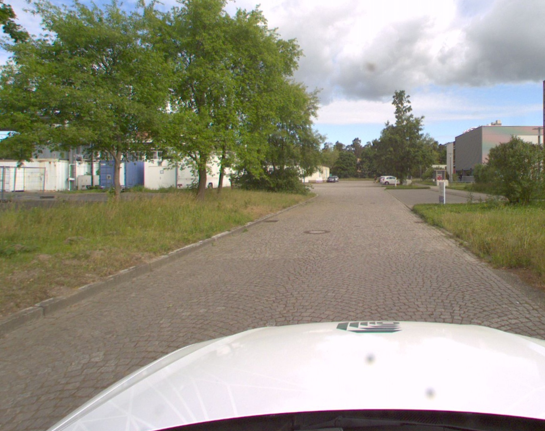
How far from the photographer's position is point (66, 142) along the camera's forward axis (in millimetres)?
13855

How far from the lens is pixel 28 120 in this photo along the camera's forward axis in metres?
13.4

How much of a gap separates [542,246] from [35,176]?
140ft

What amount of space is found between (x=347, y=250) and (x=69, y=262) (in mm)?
4751

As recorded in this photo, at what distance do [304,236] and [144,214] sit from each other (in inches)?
172

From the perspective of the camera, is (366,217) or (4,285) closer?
(4,285)

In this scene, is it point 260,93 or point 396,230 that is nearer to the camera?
point 396,230

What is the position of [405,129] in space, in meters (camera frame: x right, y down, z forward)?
(19.67, -12.35, 53.31)

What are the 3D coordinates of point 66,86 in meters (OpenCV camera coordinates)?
(-7.10, -4.67, 15.60)

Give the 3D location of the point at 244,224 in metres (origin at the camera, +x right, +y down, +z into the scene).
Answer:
(-0.72, 0.24, 12.80)

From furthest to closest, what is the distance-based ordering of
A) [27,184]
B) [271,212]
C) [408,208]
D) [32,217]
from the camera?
1. [27,184]
2. [408,208]
3. [271,212]
4. [32,217]

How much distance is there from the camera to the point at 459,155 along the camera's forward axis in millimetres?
63373

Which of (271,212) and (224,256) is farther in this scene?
(271,212)

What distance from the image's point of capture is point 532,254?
209 inches

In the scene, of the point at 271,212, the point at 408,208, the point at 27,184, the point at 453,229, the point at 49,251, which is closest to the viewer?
the point at 49,251

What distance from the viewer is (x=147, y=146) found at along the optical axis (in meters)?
17.7

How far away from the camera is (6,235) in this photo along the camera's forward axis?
30.0 ft

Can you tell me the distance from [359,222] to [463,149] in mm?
57512

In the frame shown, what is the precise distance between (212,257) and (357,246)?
3.04 m

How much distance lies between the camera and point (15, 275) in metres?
6.31

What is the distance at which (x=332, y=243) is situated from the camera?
9.06 metres

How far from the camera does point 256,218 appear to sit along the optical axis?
14422 mm

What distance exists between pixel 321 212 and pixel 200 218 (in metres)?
6.47
